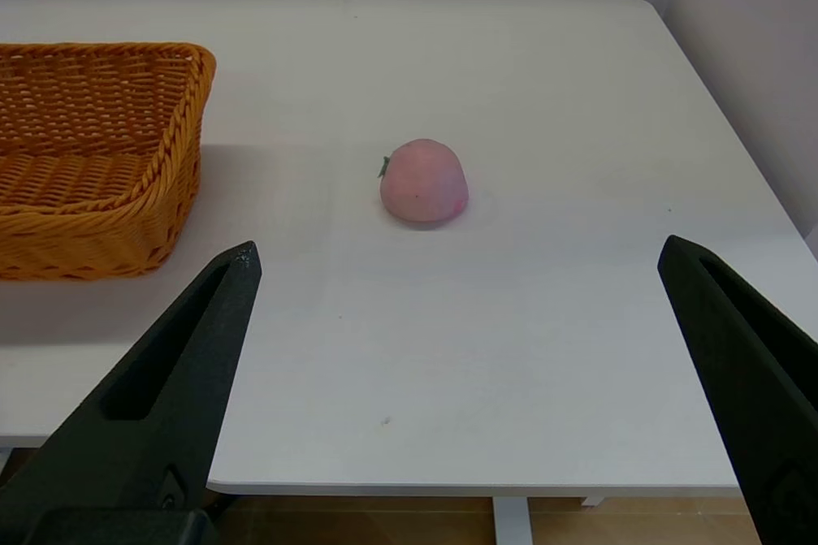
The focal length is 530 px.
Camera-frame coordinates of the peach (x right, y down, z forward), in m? (0.010, -0.069, 0.388)
